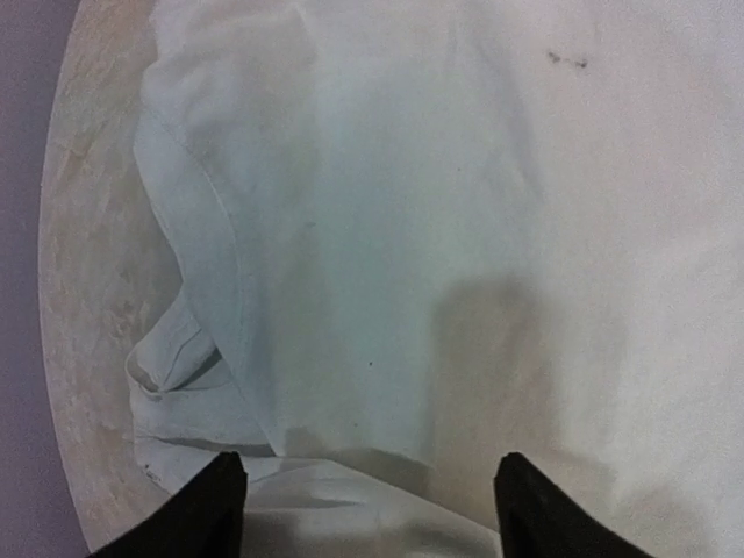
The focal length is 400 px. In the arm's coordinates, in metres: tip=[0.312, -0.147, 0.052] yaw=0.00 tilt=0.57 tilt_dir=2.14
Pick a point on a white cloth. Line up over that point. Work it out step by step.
White cloth: at (450, 217)
Spot straight below the gripper: (414, 420)
Gap right in the image ≈ 0.013 m
Gap up in the image ≈ 0.074 m
Image right, in the arm's axes = (cos(yaw), sin(yaw)) = (cos(0.00), sin(0.00)) = (1.000, 0.000)
Image up, in the arm's axes = (-sin(yaw), cos(yaw)) = (0.000, 1.000)
Move = gap right × image right + gap up × image up = 0.013 × (1.000, 0.000) + 0.074 × (0.000, 1.000) = (0.013, 0.074) m
Goal = tip + move = (0.312, -0.147) + (0.013, 0.074) = (0.325, -0.073) m
Length of the move = √(0.013² + 0.074²) = 0.075 m
Already lined up (within 0.02 m)? 0.075 ≥ 0.02, so no
